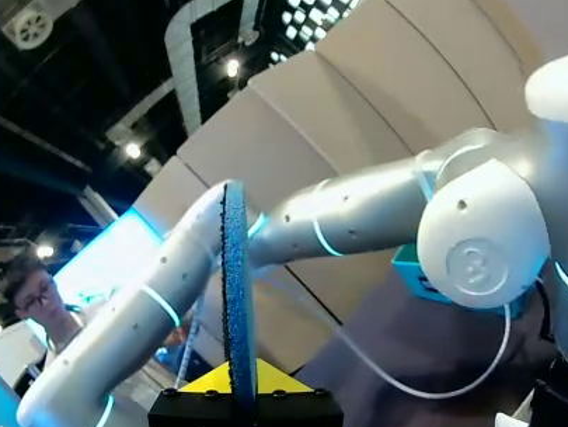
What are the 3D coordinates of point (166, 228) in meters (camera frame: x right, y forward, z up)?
(-0.810, 1.929, -0.090)

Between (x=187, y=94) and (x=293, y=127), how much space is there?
4859 mm

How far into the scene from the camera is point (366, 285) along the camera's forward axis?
2022 mm

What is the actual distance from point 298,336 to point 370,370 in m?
1.453

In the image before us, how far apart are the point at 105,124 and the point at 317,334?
5789 millimetres

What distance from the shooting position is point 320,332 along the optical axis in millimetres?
2042

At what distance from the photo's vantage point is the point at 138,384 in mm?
743

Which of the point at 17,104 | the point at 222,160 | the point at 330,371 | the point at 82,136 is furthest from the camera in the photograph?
the point at 82,136

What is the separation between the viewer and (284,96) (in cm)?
190.7

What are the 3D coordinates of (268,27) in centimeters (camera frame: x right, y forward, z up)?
(-20.4, 566.6, 417.4)

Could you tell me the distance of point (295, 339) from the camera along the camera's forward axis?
2.032m

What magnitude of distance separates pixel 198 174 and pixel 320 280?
3.585 feet

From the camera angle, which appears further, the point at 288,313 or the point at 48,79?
the point at 48,79

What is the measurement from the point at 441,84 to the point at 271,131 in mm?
1499

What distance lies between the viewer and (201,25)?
489.6cm

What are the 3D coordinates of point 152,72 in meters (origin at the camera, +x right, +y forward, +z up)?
(-2.499, 5.019, 2.916)

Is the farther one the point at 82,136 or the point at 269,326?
the point at 82,136

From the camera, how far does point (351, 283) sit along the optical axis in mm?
2010

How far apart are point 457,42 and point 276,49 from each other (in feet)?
15.959

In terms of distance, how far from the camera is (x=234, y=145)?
6.228ft

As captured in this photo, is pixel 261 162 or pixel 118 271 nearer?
pixel 118 271

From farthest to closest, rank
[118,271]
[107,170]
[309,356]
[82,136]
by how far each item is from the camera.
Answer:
[107,170] → [82,136] → [309,356] → [118,271]

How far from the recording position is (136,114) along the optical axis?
5.495 meters
